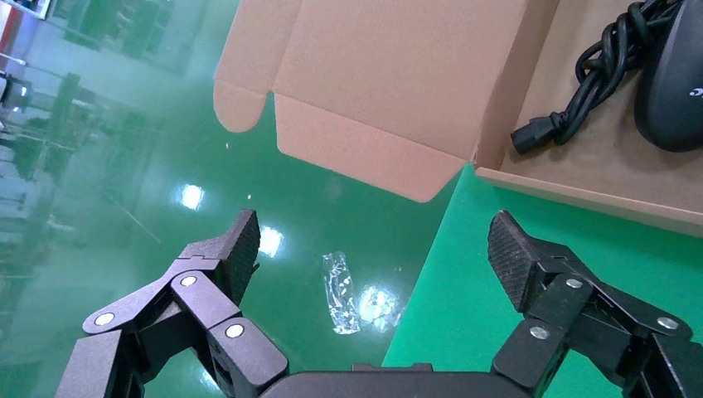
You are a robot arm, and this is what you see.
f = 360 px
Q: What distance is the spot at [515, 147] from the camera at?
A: 31.8 cm.
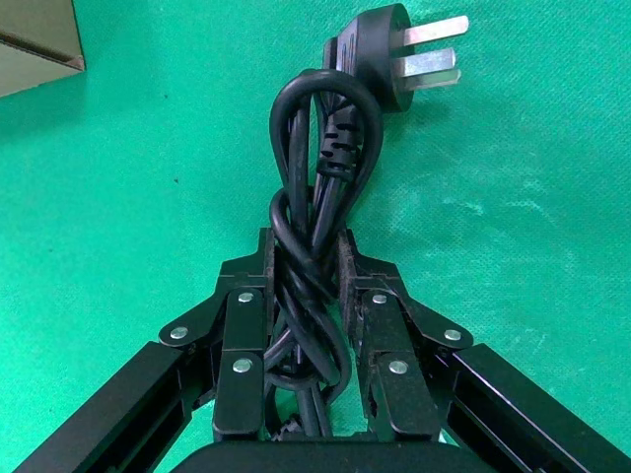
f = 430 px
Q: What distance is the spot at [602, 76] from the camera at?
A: 15.3 cm.
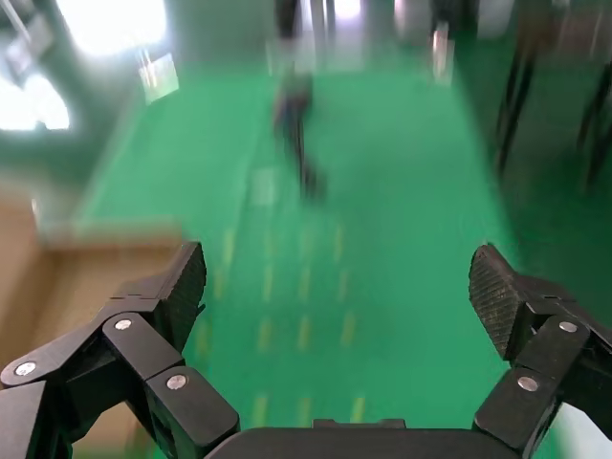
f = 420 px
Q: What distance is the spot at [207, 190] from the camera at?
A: 48.8 cm.
